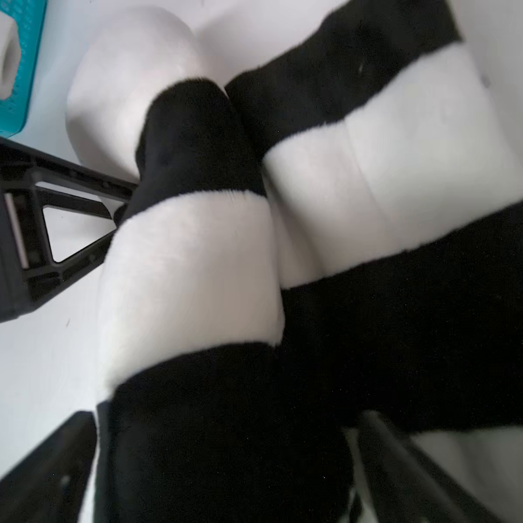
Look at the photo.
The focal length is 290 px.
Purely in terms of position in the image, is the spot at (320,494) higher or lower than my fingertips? lower
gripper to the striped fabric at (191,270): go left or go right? left
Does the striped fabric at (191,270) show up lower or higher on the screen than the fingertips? higher
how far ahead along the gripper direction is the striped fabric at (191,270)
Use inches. roughly 0.9 in
